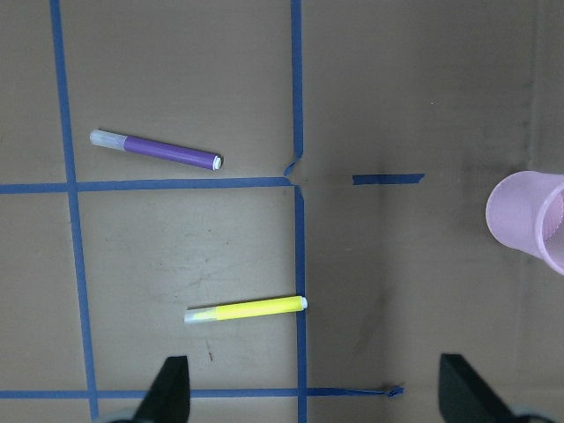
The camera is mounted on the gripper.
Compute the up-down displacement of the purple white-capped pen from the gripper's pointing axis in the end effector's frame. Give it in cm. Up by 10.1 cm
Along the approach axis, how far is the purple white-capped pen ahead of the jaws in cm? 26.7 cm
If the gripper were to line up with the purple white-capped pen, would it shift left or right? Left
